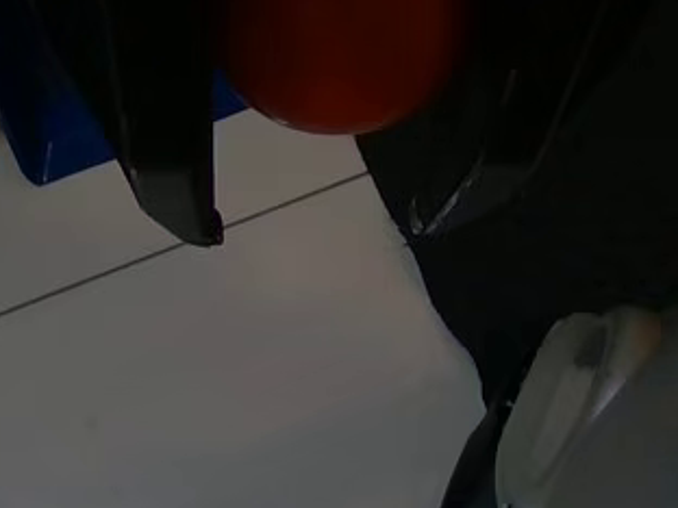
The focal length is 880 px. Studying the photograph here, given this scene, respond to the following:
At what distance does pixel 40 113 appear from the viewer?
72.4 centimetres

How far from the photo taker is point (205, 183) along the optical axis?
89mm

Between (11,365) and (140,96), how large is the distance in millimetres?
630

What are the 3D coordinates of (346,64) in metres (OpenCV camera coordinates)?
(0.001, -0.017, 0.080)

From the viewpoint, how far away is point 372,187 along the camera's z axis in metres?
0.689

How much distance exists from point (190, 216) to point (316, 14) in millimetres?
26

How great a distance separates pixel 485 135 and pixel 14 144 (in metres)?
0.662

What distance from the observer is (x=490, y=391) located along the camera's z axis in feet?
2.055

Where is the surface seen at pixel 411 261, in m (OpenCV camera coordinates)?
(0.053, 0.006, 0.666)

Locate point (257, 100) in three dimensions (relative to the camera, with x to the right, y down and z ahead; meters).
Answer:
(-0.008, -0.014, 0.084)

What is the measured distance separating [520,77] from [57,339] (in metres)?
0.629

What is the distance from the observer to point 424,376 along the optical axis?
25.02 inches

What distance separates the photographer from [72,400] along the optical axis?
0.640m

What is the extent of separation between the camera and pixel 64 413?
2.090ft

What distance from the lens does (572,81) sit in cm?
7.8

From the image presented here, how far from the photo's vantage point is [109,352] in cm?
65.2

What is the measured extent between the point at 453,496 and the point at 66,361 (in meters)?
0.300

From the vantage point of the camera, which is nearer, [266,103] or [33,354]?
[266,103]

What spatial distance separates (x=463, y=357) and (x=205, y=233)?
55.7 centimetres
